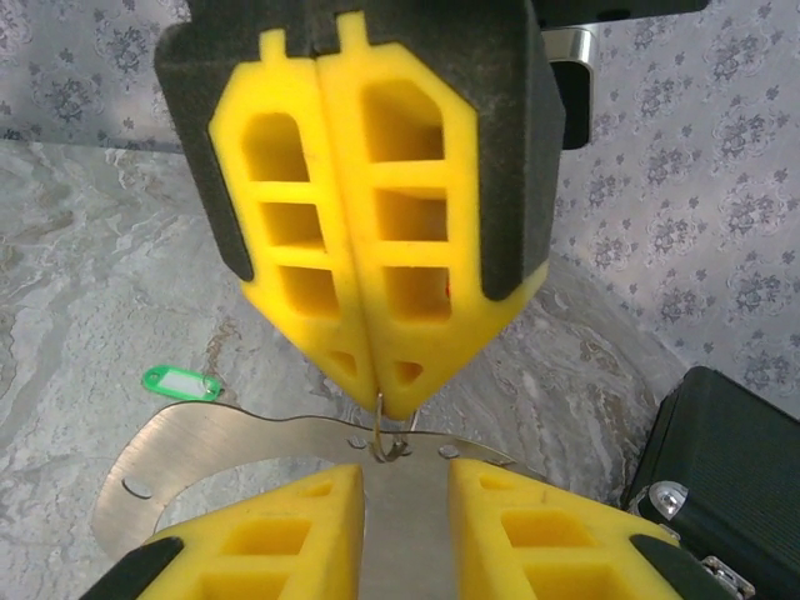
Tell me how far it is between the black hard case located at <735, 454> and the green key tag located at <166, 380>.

~38.6cm

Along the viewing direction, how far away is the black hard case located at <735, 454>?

It's roughly 33.1cm from the lens.

